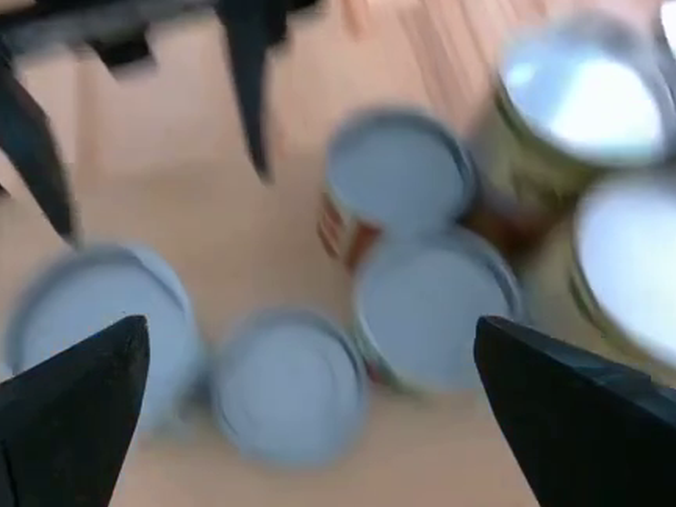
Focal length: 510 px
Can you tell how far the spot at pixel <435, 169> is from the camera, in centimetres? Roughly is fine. 23
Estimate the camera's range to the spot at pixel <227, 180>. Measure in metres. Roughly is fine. 0.28
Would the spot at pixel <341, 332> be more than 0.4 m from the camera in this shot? no
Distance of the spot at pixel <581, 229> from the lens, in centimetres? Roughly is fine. 18
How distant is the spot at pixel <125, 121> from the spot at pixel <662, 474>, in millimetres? 357
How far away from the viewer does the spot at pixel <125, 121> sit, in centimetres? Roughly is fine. 34
